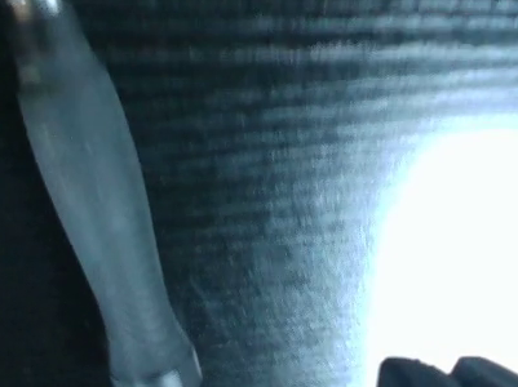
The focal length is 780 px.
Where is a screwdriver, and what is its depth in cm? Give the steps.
Position in the image: (79, 134)
Opposite edges: (46, 184), (137, 155)
Apparent size = sqrt((137 - 46)^2 + (184 - 155)^2) = 96 px
Actual size ≈ 2.1 cm
Depth = focal length * actual size / apparent size = 780 * 2.1 / 96 = 17.1 cm
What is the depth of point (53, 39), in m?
0.165
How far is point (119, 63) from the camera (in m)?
0.178
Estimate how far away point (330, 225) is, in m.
0.197
